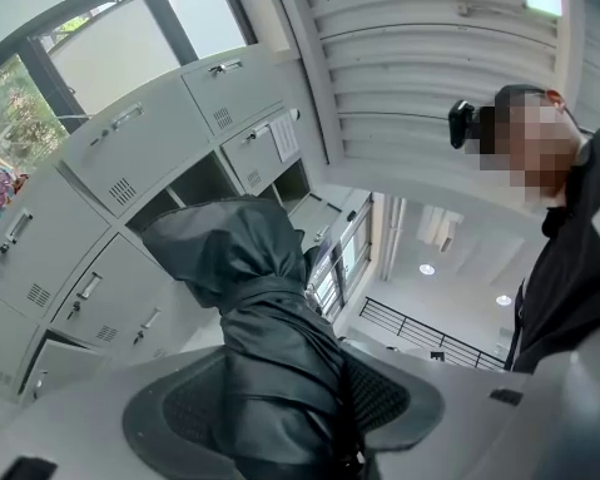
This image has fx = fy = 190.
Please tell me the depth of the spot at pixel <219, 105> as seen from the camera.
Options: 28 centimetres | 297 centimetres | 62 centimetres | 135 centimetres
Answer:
62 centimetres
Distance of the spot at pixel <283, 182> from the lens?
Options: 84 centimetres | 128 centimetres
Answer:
128 centimetres
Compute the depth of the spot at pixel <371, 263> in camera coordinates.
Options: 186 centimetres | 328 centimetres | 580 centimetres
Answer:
580 centimetres
